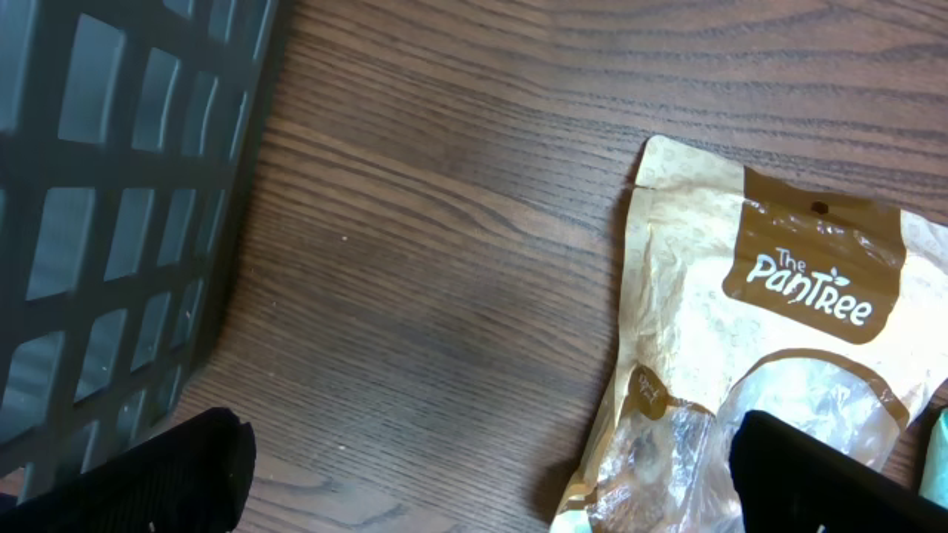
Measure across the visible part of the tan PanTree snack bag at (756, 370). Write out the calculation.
Physical size: about 12.6 cm
Endpoints: (621, 337), (919, 410)
Size in the image = sqrt((919 - 621)^2 + (410 - 337)^2) = 307 px
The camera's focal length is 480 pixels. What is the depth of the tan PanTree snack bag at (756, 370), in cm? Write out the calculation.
Depth = focal length * physical size / size in the image = 480 * 12.6 / 307 = 19.7 cm
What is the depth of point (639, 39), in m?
0.21
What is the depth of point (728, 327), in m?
0.19
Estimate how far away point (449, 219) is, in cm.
22.5
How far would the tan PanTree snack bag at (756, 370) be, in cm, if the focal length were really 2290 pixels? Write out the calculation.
Depth = focal length * physical size / size in the image = 2290 * 12.6 / 307 = 94.0 cm
